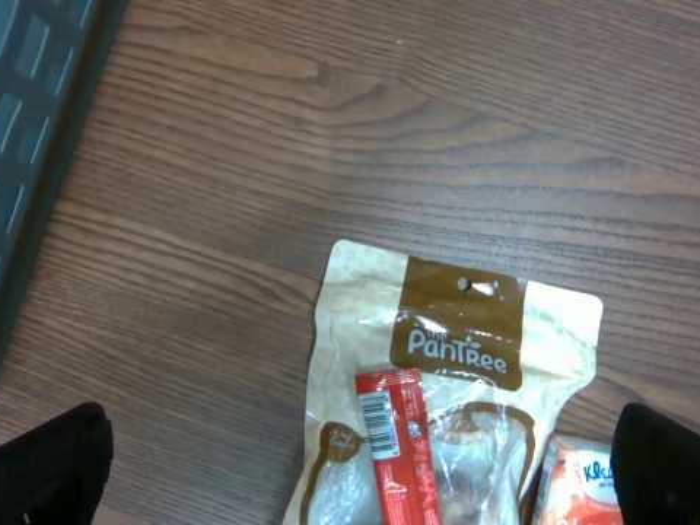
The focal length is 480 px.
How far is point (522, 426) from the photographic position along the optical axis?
9.64 inches

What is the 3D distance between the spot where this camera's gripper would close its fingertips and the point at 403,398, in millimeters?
151

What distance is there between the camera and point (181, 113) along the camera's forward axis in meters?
0.280

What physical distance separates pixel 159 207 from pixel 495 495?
0.247 m

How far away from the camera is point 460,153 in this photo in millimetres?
275

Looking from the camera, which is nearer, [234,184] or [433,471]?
[433,471]

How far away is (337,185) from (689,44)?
22.3 centimetres

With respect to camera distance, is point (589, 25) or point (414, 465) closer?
point (414, 465)

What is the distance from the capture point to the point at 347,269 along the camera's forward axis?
27.0 centimetres

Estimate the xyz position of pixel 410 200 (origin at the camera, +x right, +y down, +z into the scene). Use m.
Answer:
(0.035, -0.036, 0.275)

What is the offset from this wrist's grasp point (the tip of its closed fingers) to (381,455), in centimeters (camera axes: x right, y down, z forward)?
(1.6, 6.3, 14.1)

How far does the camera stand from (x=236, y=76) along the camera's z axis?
28.0 cm

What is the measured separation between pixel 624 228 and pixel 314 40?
0.213m

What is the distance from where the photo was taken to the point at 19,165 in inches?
8.91

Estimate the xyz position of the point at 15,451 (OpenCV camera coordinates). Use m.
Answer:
(-0.048, 0.027, 0.068)

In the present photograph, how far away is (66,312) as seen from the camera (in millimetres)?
277

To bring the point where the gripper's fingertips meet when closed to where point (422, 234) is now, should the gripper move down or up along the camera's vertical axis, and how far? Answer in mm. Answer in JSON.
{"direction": "up", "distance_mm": 50}

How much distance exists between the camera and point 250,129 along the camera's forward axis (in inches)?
10.97

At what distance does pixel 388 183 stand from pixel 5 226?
0.198m

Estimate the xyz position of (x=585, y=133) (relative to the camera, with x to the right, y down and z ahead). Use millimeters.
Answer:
(138, -75, 274)

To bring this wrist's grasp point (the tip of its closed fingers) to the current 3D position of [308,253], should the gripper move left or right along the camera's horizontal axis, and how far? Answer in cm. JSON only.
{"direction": "left", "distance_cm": 2.4}

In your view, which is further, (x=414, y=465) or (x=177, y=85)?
(x=177, y=85)

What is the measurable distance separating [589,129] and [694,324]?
0.128 meters

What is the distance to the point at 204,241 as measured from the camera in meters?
0.277

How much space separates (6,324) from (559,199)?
0.323 meters
